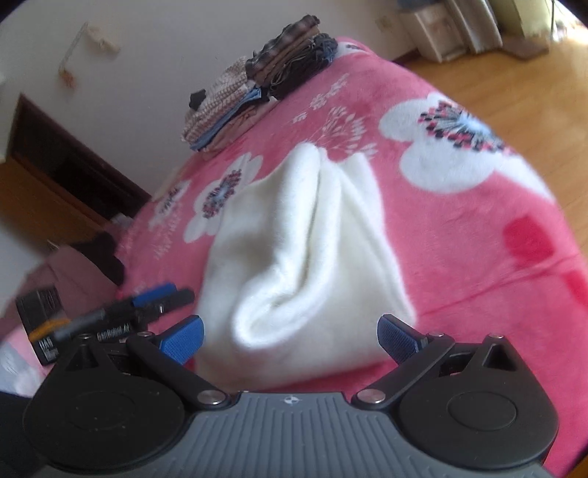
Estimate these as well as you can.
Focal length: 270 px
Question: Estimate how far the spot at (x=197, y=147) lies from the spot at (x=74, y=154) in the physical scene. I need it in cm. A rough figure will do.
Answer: approx. 202 cm

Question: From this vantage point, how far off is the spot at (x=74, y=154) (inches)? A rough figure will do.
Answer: approx. 70 in

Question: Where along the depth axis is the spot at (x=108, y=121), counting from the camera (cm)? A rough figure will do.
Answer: approx. 153 cm

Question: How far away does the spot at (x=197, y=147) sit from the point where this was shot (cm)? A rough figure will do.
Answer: approx. 79 cm

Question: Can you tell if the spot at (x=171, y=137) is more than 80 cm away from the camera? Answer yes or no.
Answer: yes

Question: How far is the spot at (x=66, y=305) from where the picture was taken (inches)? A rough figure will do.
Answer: approx. 24 in

